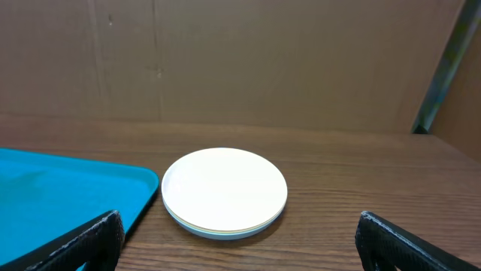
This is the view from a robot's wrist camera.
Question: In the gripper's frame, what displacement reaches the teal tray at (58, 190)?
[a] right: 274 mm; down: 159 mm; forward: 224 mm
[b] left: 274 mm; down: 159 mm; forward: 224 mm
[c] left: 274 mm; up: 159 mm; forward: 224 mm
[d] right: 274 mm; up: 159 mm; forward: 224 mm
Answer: b

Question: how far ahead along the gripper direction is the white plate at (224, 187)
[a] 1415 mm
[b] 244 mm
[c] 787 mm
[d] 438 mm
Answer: b

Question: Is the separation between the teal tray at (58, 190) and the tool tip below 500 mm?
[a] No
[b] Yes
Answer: b

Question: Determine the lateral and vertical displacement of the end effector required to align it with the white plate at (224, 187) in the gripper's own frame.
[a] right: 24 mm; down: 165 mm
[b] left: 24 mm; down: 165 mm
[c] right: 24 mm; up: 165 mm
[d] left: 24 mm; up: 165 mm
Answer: b

